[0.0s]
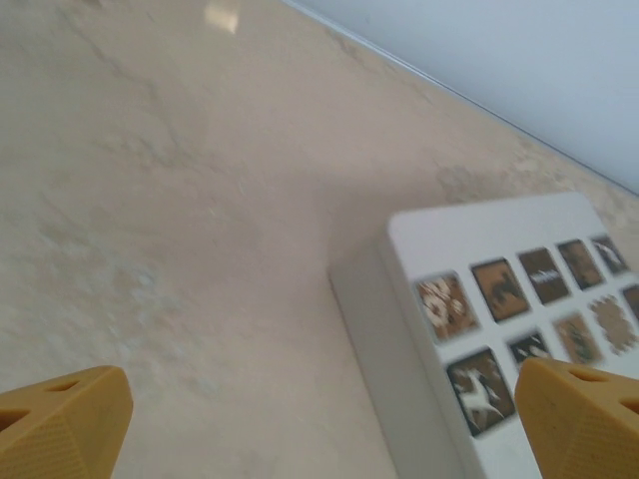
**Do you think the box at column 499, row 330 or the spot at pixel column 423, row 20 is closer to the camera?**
the box at column 499, row 330

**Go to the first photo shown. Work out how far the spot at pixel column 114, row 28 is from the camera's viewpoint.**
~32.1 cm

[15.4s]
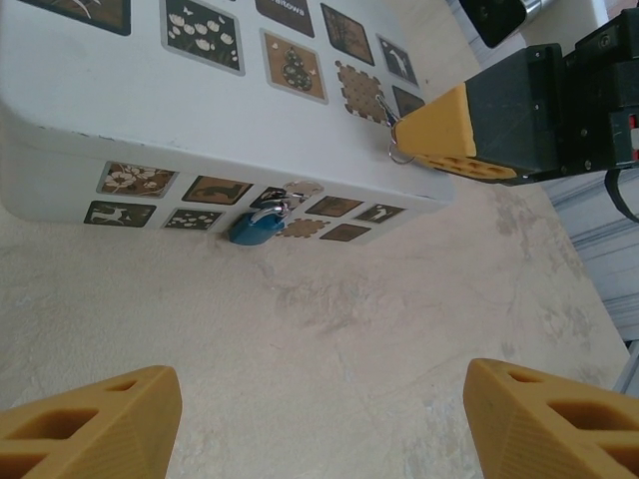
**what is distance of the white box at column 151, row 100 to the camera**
~14.8 cm

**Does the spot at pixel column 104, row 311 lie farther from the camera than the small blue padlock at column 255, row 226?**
no

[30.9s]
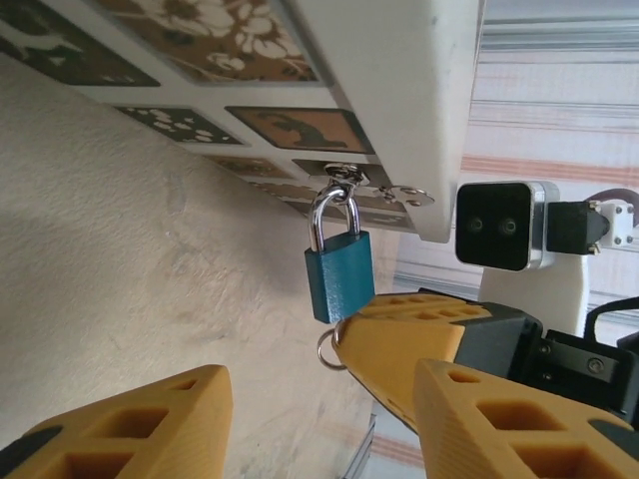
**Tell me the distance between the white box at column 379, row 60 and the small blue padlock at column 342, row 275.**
~8.0 cm

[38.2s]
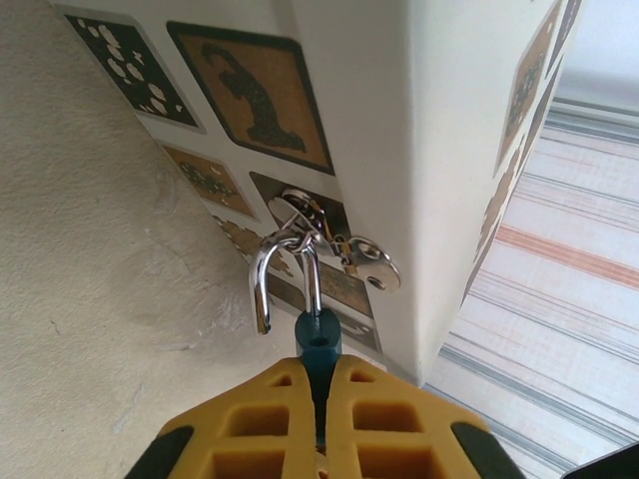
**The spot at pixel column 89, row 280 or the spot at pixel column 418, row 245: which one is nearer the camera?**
the spot at pixel column 418, row 245

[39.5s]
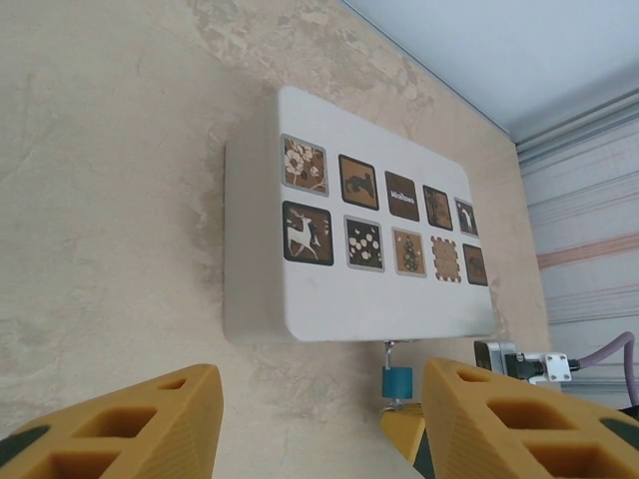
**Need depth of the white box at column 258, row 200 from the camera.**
~26.7 cm

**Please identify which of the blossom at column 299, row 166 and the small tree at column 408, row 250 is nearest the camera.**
the blossom

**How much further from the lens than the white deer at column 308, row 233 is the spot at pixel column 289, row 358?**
~6.4 cm

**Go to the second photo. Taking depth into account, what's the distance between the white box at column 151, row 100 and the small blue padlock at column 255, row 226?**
~9.0 cm

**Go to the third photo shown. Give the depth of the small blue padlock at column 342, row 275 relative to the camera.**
~12.4 cm

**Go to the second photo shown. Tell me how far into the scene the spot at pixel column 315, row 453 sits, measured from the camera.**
~22.3 cm

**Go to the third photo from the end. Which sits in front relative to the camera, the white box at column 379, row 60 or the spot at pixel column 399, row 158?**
the white box at column 379, row 60

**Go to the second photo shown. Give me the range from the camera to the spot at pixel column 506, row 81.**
~18.4 cm

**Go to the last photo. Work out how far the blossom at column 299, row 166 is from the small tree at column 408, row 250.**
~11.6 cm

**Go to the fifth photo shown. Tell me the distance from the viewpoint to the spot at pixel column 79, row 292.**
~23.4 cm

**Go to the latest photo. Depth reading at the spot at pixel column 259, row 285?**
~25.0 cm

